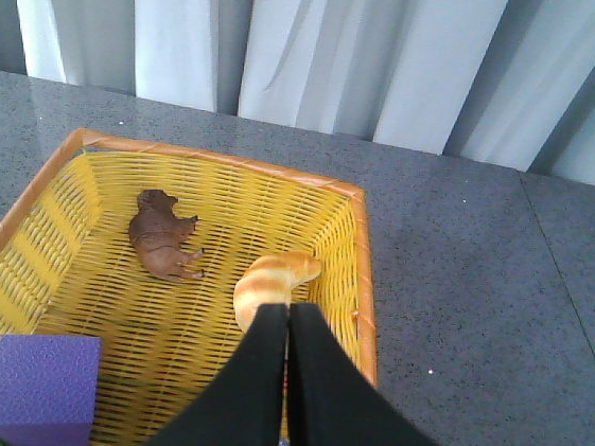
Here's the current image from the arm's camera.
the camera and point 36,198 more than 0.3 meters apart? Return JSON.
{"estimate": true}
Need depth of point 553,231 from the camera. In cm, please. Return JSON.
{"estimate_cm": 64.7}
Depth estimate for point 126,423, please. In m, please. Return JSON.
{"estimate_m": 0.374}
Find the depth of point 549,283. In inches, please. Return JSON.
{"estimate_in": 22.9}
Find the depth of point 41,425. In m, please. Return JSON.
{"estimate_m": 0.301}
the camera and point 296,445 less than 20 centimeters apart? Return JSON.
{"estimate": true}
